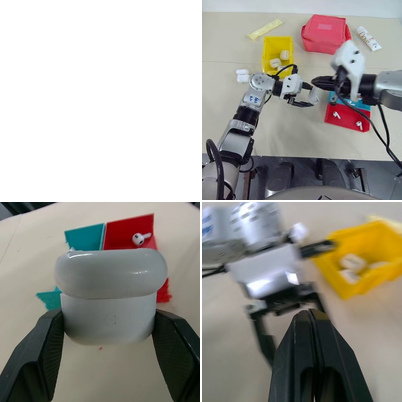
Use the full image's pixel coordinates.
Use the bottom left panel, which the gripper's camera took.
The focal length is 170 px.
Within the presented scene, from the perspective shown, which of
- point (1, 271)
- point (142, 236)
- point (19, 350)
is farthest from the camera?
point (1, 271)

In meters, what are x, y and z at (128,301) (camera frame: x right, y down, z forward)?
(0.014, -0.001, 0.080)

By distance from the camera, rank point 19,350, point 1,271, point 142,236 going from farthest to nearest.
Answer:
point 1,271 → point 142,236 → point 19,350

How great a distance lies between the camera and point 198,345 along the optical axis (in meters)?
0.062

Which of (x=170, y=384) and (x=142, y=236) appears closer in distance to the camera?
(x=170, y=384)

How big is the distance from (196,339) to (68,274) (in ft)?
0.197

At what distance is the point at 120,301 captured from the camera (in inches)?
3.13

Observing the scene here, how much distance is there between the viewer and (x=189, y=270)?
0.223 metres

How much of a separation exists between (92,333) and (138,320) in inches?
0.93

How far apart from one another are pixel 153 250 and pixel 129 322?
0.121 ft

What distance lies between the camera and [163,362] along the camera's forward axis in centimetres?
7.9

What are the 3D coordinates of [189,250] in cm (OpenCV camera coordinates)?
(13.6, -7.9, 25.2)

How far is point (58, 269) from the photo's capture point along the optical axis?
0.257ft

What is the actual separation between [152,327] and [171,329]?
17 millimetres

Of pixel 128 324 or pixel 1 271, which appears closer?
pixel 128 324

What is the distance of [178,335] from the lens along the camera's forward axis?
0.068 m

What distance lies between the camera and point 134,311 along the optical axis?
3.18 inches

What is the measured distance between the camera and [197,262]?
23.0 centimetres

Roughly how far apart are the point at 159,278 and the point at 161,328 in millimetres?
26

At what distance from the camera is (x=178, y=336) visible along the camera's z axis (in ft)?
0.221

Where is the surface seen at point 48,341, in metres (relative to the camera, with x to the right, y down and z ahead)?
(-0.021, 0.016, 0.066)

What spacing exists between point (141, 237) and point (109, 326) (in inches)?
9.13

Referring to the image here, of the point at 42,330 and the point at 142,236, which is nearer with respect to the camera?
the point at 42,330
